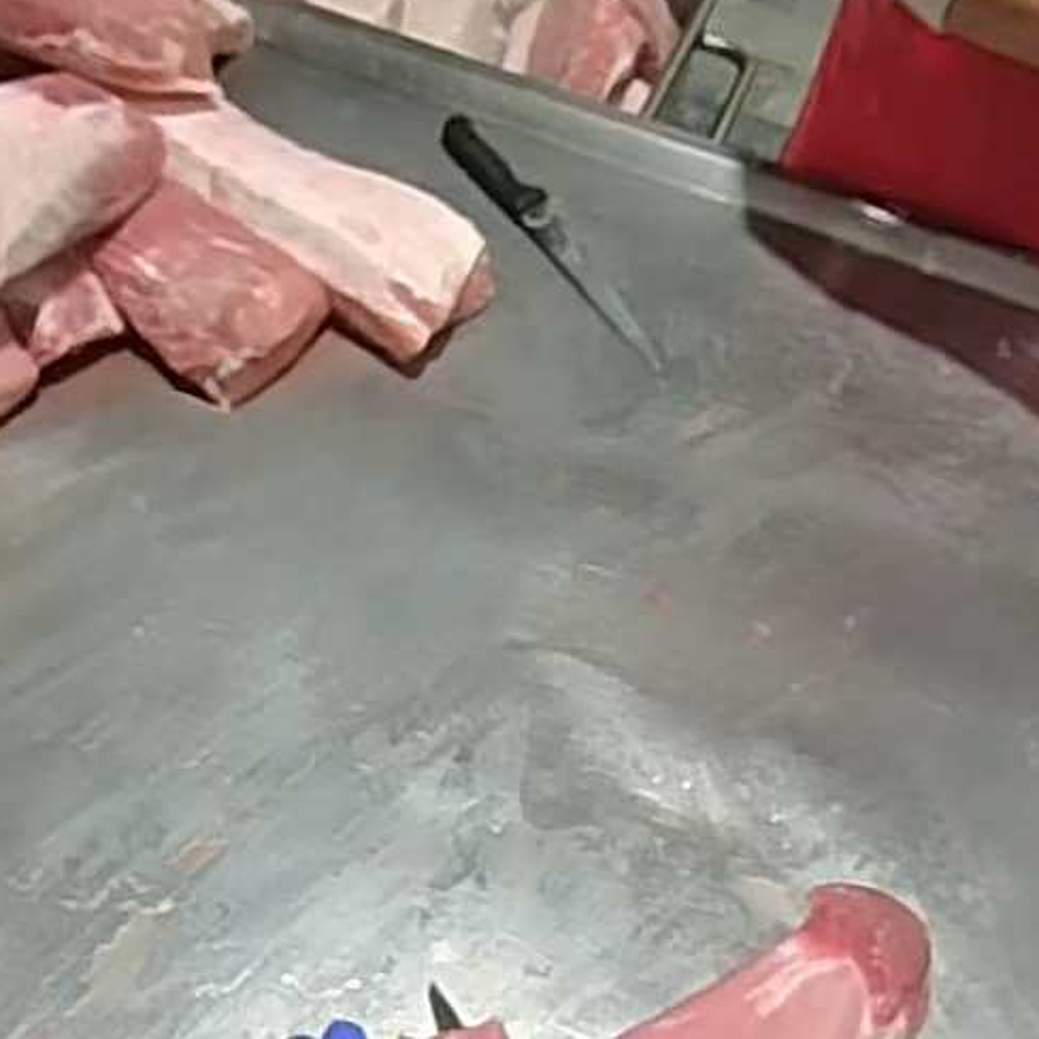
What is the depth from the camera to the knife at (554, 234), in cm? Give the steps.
Edge pixels: (445, 120), (666, 358)
Actual size parallel to the image plane: about 27.7 cm
Apparent size = sqrt((666 - 445)^2 + (358 - 120)^2) = 325 px
Focal length: about 1420 px
Distance = focal length * actual size / apparent size = 1420 * 27.7 / 325 = 121.0 cm
